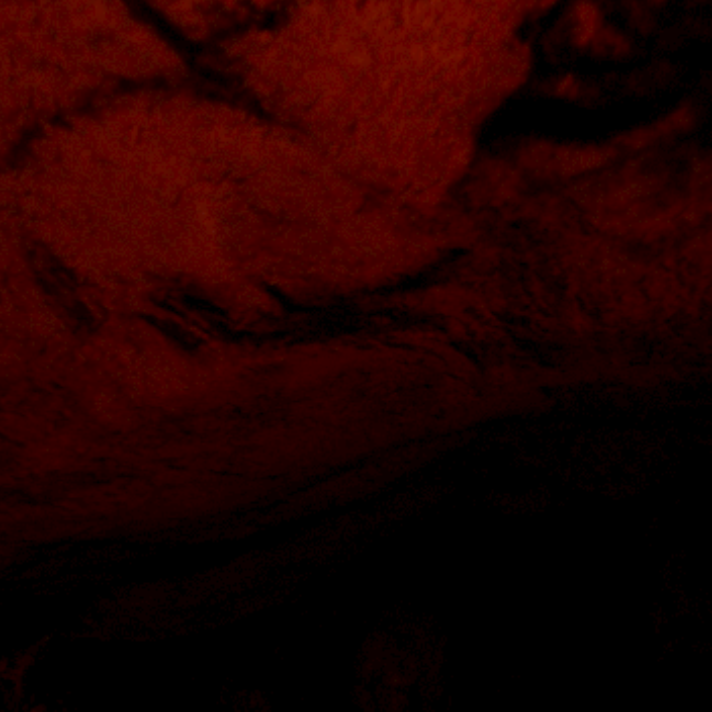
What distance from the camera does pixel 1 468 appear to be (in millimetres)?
4361

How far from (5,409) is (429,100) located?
3.04 m

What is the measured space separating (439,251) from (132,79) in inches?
68.6

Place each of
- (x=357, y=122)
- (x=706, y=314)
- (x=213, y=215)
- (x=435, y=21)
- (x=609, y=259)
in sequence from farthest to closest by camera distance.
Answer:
1. (x=706, y=314)
2. (x=609, y=259)
3. (x=213, y=215)
4. (x=357, y=122)
5. (x=435, y=21)

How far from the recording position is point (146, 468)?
15.6ft

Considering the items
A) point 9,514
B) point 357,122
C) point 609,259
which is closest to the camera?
point 357,122

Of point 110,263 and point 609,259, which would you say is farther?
point 609,259

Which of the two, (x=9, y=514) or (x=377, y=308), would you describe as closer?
(x=377, y=308)

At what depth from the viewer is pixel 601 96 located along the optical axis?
3090mm

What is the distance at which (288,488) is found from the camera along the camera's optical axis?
5.76 m

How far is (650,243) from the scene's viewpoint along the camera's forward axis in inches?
142

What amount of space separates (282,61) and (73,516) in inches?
148

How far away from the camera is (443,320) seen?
404 cm

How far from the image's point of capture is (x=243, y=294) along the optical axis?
3.59 m

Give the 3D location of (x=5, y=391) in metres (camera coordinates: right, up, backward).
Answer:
(-2.03, -0.20, -3.91)

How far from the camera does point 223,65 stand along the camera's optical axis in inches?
111

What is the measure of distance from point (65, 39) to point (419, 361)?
8.86 ft

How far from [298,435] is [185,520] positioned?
1.63 m

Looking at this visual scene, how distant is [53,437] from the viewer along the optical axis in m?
4.18

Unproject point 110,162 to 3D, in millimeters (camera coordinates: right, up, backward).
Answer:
(-1137, 907, -3052)

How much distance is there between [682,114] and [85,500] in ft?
15.1

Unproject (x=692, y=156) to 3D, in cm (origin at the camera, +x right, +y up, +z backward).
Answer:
(176, 104, -325)

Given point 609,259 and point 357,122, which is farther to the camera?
point 609,259
